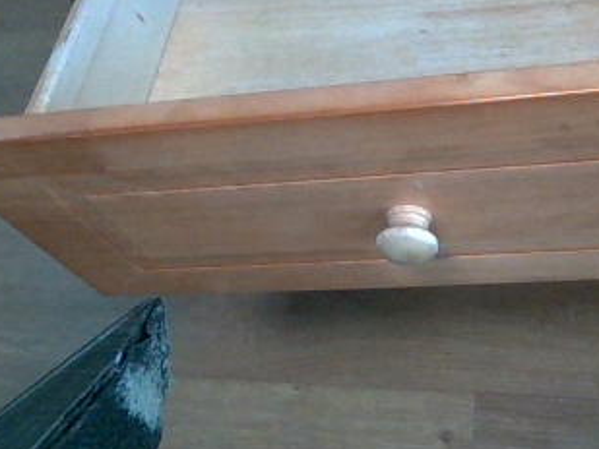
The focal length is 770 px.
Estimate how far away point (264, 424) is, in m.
0.63
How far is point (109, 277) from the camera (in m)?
0.39
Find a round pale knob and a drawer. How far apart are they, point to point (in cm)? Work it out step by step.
Round pale knob: pixel (404, 240), depth ≈ 30.6 cm
Drawer: pixel (547, 24), depth ≈ 41.9 cm
Gap in the image plane ≈ 12.9 cm
Depth gap = 41.9 - 30.6 = 11.3 cm
Total distance = sqrt(gap in the image plane^2 + depth gap^2) = sqrt(12.9^2 + 11.3^2) = 17.1 cm
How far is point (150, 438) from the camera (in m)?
0.09
